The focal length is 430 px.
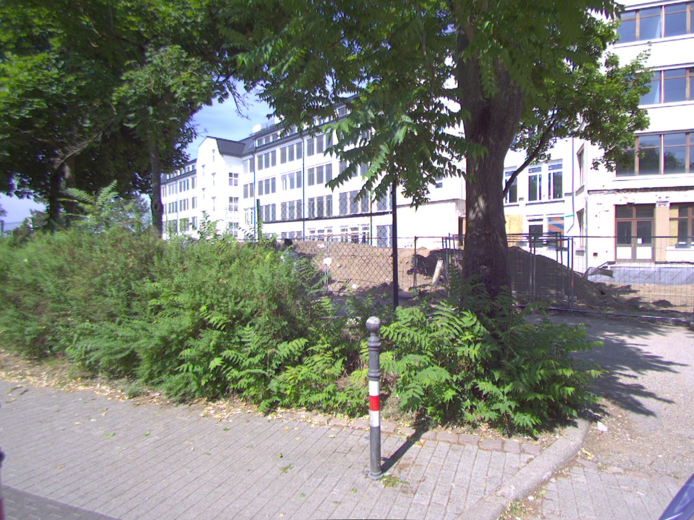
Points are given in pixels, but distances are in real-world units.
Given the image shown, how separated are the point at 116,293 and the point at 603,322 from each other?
979 centimetres

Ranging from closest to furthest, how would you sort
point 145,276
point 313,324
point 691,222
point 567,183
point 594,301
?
point 145,276, point 313,324, point 594,301, point 691,222, point 567,183

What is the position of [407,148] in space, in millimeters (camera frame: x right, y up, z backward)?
(505, 880, -3503)

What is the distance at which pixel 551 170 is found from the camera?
33.7 m

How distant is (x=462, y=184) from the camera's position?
36.6 metres

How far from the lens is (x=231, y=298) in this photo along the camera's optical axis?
4.88 m

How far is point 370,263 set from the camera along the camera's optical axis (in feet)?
55.3

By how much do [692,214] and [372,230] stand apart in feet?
97.6

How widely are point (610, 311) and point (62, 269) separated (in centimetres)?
1223

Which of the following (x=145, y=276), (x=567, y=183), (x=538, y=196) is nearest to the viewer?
(x=145, y=276)

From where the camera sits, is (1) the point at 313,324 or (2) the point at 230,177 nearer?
(1) the point at 313,324

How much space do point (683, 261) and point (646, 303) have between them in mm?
15715

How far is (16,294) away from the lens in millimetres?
5872

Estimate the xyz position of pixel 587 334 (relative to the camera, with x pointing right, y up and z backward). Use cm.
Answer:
(477, -141, -831)

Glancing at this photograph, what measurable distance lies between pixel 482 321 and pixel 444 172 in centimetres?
682

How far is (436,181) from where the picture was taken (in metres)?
3.32

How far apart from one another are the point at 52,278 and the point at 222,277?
248 cm

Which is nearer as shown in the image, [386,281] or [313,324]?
[313,324]

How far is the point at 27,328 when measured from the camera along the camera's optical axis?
528 cm

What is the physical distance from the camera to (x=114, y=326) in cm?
457

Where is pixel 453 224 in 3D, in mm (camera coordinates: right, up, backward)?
(9211, 2977, -36537)

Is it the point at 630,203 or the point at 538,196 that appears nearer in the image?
the point at 630,203

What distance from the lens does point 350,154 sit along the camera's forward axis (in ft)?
13.7
